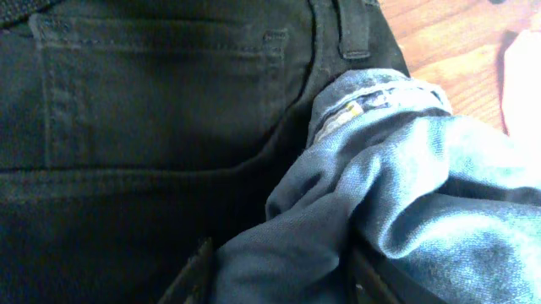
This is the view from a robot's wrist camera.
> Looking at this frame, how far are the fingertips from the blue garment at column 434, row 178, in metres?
0.058 metres
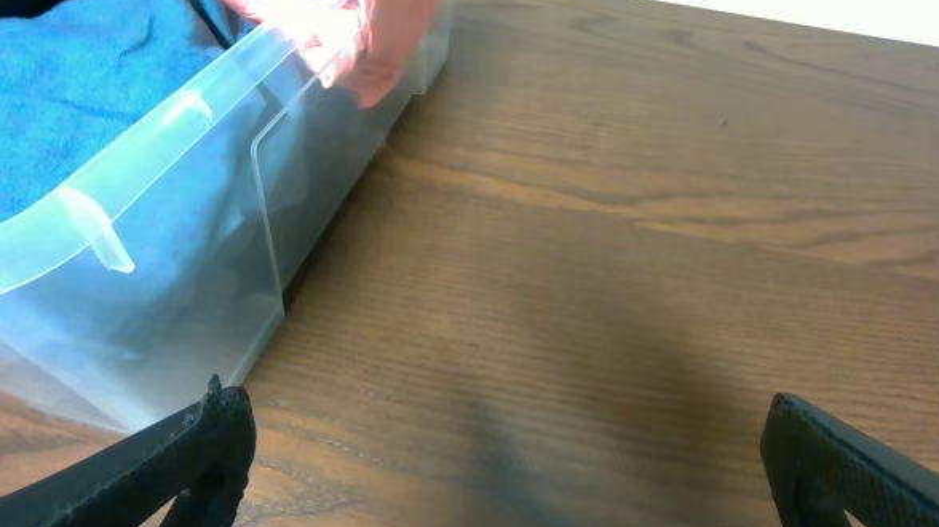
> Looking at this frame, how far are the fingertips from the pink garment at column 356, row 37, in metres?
0.221 metres
